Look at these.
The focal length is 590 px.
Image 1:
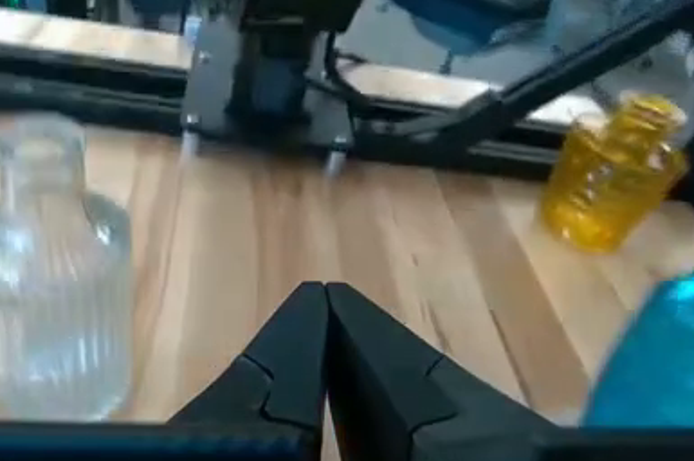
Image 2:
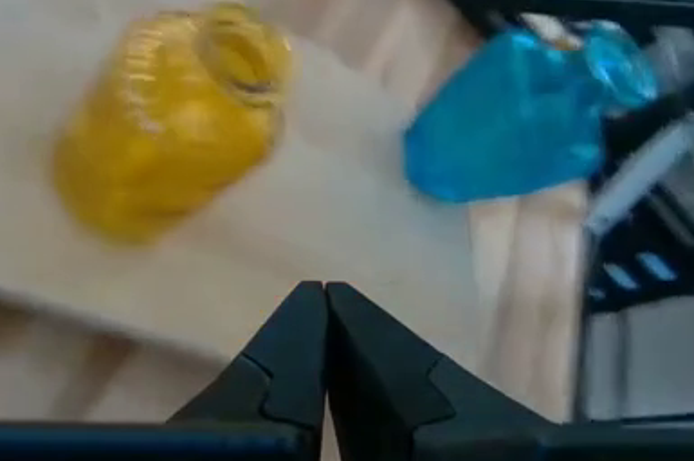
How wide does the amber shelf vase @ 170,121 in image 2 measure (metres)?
Roughly 0.058 metres.

